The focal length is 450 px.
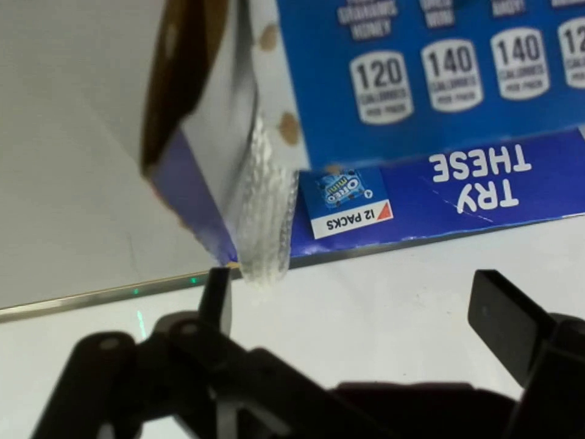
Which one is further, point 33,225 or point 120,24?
point 120,24

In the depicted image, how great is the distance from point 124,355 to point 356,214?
0.577ft

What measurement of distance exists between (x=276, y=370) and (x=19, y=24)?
29.5 centimetres

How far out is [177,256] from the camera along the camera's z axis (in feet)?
0.847

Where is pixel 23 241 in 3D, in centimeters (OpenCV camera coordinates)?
(-15.7, 1.3, 25.3)

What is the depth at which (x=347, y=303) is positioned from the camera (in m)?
0.263

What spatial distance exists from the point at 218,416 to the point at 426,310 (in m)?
0.193

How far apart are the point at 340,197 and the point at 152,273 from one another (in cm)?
11.7

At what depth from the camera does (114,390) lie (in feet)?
0.294

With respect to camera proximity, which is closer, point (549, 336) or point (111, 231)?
point (549, 336)

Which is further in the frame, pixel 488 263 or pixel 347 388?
pixel 488 263

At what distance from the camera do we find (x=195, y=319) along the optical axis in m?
0.117

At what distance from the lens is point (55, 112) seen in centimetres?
26.8

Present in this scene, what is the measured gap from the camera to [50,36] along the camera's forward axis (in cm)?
27.6

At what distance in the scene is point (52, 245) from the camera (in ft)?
0.832

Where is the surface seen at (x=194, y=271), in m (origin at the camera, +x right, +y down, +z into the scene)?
(-0.057, 0.030, 0.258)

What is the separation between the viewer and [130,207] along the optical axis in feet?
0.857
